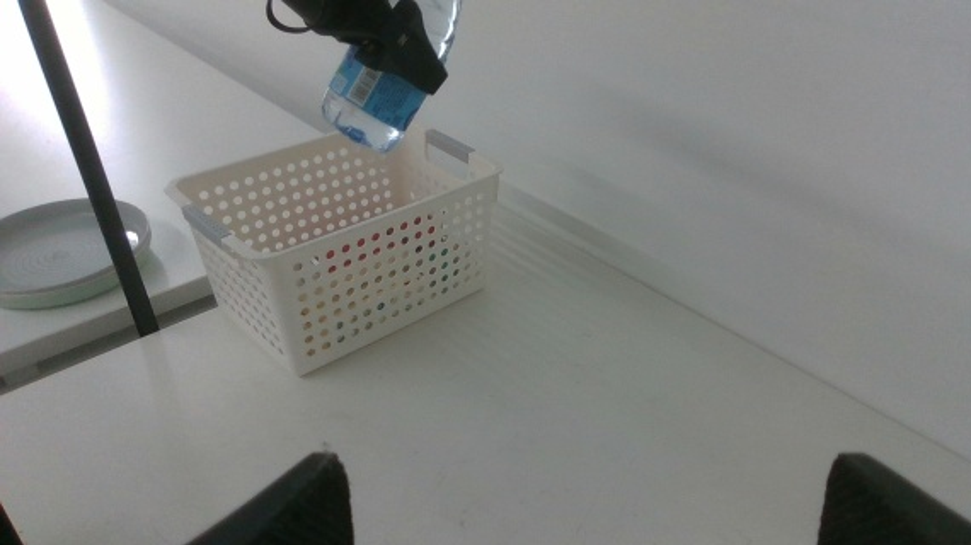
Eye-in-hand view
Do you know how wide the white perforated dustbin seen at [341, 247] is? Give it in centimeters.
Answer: 29cm
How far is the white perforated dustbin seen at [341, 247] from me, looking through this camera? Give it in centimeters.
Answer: 66cm
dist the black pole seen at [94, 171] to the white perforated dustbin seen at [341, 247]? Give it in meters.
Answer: 0.21m
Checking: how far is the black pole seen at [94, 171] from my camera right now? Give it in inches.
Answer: 25in
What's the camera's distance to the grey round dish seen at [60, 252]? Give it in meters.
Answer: 0.82m
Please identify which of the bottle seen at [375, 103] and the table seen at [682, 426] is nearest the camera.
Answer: the bottle
